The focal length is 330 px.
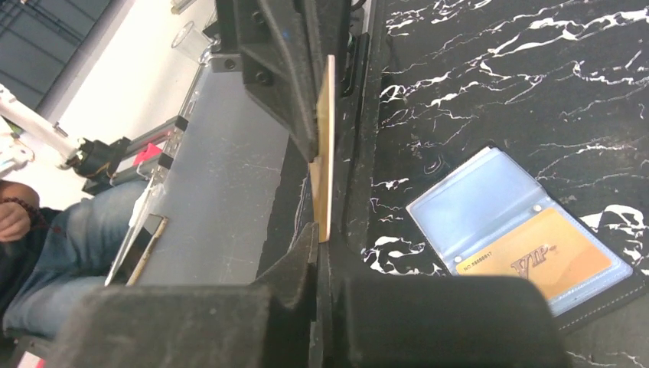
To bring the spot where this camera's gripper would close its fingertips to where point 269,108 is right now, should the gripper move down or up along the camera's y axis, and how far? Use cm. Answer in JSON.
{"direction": "up", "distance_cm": 5.9}

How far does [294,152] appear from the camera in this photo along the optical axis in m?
0.490

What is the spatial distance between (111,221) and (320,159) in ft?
2.834

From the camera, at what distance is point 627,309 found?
20.6cm

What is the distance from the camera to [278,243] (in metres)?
0.421

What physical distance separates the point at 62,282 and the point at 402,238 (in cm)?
95.1

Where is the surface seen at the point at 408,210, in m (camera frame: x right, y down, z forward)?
(0.081, 0.022, 0.323)

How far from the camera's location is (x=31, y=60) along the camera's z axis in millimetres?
1801

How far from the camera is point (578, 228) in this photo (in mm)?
232

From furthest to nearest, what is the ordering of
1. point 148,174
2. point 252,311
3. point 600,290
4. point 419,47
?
point 148,174
point 419,47
point 600,290
point 252,311

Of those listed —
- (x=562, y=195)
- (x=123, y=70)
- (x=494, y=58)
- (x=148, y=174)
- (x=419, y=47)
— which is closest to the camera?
(x=562, y=195)

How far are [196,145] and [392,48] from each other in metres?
0.468

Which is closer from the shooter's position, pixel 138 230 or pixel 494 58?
pixel 494 58

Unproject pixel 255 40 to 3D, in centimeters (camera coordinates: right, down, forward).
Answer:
(-3.6, -7.6, 17.0)

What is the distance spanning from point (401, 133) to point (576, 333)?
24.2cm

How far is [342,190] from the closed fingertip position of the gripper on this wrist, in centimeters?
25.6

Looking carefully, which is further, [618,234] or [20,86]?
[20,86]

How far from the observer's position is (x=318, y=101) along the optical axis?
0.134 meters

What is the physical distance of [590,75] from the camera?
0.283 meters

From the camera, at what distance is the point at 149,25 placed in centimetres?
230.1

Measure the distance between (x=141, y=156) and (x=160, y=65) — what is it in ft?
5.930

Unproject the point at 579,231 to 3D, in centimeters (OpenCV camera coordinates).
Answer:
(17.9, 3.1, 23.1)

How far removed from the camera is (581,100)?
278mm

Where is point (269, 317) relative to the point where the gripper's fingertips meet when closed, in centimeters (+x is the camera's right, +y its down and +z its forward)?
(-0.4, -0.5, -11.4)

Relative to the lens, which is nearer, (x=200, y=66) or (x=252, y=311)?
(x=252, y=311)

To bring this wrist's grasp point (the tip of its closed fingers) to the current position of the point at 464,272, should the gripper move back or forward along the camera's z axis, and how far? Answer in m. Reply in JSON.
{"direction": "forward", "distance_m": 0.114}

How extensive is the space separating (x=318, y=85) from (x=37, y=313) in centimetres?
106.1
